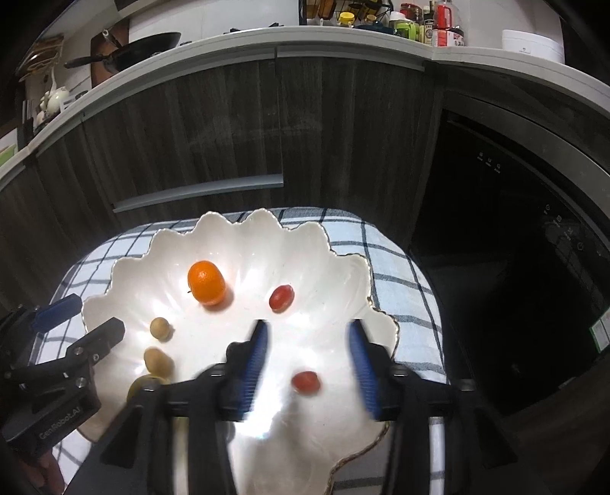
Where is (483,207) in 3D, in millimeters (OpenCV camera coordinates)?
(358, -112, 373)

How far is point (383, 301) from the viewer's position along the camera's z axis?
23.5 cm

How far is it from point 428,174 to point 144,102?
78.9 cm

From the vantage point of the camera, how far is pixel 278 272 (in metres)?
0.24

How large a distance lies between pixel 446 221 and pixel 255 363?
0.59 meters

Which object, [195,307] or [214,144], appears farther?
[214,144]

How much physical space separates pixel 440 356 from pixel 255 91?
59.1cm

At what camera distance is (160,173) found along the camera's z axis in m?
0.53

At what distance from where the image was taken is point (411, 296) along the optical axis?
0.791 feet

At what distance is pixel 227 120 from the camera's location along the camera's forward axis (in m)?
0.47

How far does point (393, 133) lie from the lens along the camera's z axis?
0.51 metres

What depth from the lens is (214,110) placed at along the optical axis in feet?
1.44

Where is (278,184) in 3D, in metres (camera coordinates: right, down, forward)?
(-0.080, -0.208, 0.604)

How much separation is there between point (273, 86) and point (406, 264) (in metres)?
0.47

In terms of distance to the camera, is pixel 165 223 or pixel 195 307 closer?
pixel 195 307

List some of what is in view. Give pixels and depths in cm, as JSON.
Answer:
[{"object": "red oblong fruit", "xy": [305, 382], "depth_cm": 16.1}]

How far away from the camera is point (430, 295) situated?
24.5cm

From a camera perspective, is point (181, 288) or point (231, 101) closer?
point (181, 288)
